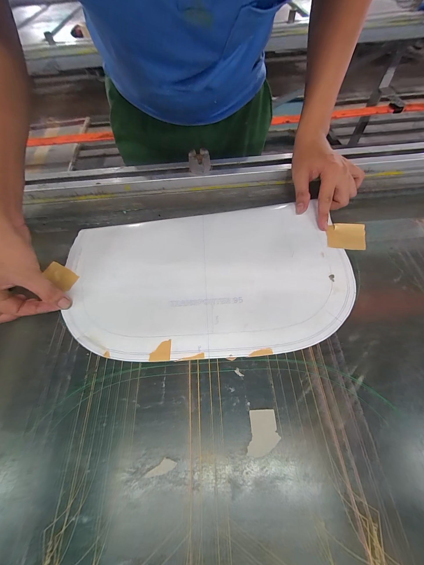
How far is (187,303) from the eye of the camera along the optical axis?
286 millimetres

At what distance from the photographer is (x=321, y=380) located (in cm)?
23.4

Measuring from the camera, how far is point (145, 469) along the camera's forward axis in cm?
20.5

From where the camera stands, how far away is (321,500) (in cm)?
18.8

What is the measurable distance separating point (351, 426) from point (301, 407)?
0.161 ft

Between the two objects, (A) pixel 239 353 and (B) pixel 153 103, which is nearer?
(A) pixel 239 353

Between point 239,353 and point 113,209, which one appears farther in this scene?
point 113,209

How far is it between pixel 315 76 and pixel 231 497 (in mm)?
532

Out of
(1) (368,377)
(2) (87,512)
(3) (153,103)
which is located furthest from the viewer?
(3) (153,103)

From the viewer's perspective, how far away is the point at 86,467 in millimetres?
209

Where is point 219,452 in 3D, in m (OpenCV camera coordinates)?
(0.007, 0.171, 0.209)

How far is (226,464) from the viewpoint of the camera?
8.04 inches

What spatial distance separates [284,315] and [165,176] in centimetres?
31.2

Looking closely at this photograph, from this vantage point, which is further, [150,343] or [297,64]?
[297,64]

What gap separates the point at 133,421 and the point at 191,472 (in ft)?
0.25

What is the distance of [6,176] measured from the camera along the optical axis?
249 millimetres

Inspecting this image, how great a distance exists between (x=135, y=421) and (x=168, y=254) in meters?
0.22

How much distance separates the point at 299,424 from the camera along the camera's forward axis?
0.711ft

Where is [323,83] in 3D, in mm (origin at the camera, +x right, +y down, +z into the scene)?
(163, -292, 305)

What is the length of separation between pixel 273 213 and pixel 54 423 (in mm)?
410

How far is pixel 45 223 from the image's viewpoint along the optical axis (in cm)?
39.3

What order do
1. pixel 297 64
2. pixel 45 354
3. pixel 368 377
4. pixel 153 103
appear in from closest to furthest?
pixel 368 377, pixel 45 354, pixel 153 103, pixel 297 64

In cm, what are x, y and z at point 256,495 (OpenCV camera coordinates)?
(4.1, 19.7, 19.3)
